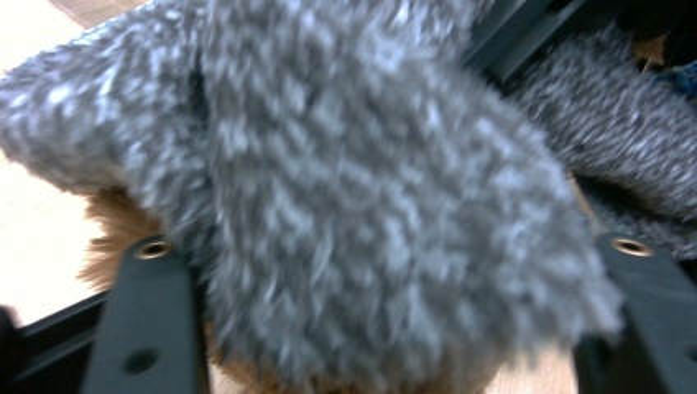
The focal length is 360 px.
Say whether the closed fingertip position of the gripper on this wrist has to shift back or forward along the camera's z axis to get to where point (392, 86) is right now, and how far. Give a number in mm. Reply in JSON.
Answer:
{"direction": "back", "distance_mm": 40}

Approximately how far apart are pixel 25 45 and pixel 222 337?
347mm

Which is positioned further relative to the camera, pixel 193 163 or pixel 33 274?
pixel 33 274

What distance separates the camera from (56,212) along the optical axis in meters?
0.190

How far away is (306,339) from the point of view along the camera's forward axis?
0.066 m

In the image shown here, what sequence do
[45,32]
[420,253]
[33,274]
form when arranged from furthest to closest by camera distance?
1. [45,32]
2. [33,274]
3. [420,253]

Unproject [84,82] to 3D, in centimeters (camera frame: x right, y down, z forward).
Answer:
(-5.5, -2.4, 7.4)

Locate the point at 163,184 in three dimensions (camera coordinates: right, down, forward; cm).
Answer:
(-3.8, -0.3, 7.2)

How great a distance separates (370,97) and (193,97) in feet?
0.125

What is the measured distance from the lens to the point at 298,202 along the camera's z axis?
0.072 meters

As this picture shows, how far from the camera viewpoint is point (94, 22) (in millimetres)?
317

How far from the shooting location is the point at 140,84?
0.240ft

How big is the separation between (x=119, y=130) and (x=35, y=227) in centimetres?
16.3

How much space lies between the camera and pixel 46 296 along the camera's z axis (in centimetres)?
16.2

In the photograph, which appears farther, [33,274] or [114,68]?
[33,274]

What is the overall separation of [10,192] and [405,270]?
0.236m

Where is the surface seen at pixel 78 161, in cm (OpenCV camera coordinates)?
(-5.8, -0.8, 7.6)

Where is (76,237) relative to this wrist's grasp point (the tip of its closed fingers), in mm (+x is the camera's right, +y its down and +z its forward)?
(-145, 25, 74)

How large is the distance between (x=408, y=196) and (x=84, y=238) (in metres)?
0.188

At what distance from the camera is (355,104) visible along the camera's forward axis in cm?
6.9

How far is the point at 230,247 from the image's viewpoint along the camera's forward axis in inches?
2.80

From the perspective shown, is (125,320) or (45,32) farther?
(45,32)

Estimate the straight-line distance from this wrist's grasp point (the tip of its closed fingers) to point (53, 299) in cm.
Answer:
15.8

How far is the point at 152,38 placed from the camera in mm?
78

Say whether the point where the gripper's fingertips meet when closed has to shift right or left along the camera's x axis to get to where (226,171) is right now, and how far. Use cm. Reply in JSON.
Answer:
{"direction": "left", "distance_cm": 2.9}

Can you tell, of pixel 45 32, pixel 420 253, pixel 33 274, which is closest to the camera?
pixel 420 253
